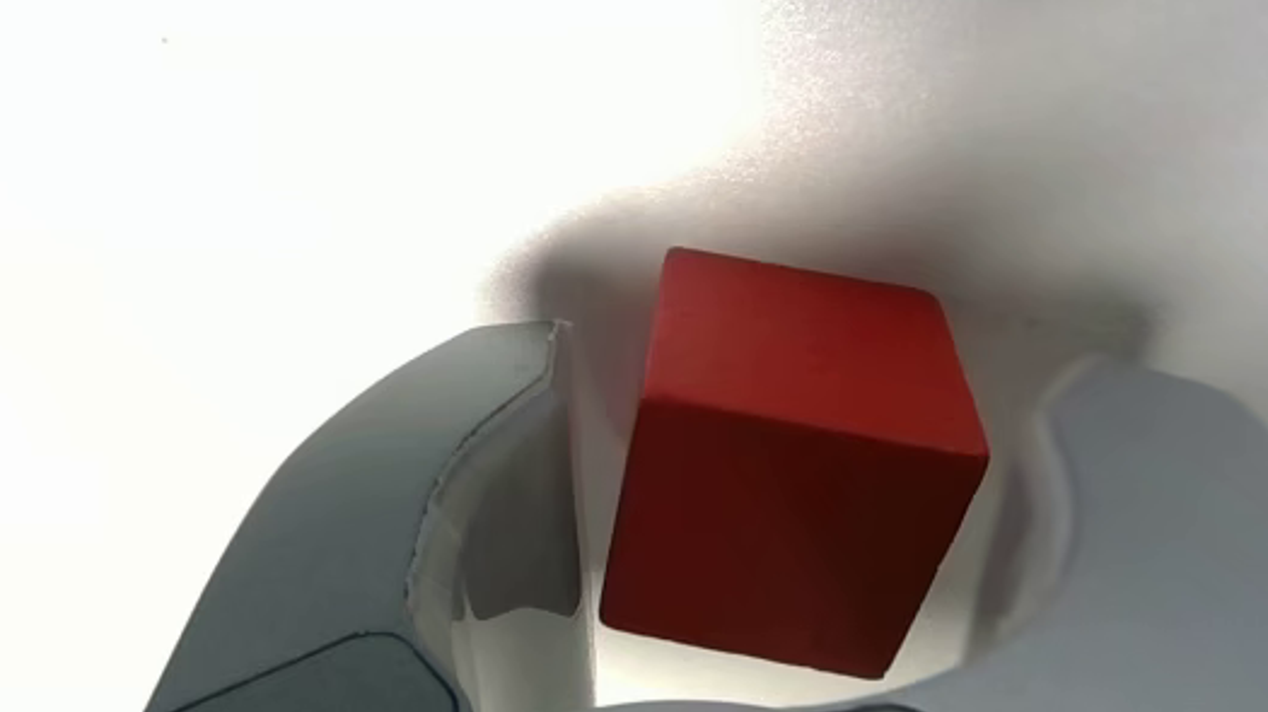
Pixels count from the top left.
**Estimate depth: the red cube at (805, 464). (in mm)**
106 mm from the camera.

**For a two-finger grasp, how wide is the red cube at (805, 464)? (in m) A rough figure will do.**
Maybe 0.04 m.

